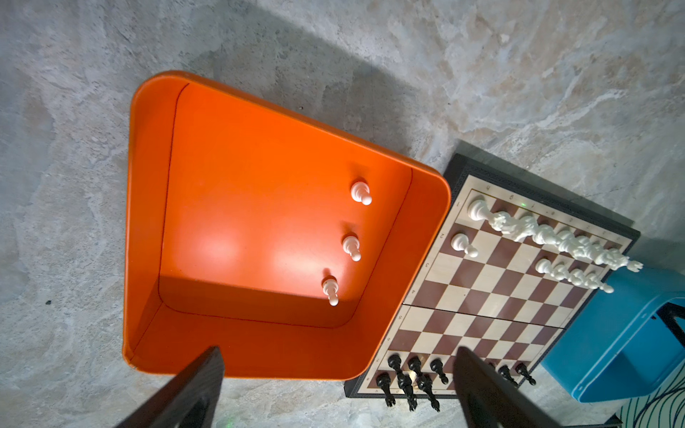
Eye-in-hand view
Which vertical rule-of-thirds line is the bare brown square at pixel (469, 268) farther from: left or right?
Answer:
left
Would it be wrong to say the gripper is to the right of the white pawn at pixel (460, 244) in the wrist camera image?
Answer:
yes
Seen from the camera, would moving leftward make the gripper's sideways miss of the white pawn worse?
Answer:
yes
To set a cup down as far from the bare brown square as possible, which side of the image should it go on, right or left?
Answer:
left
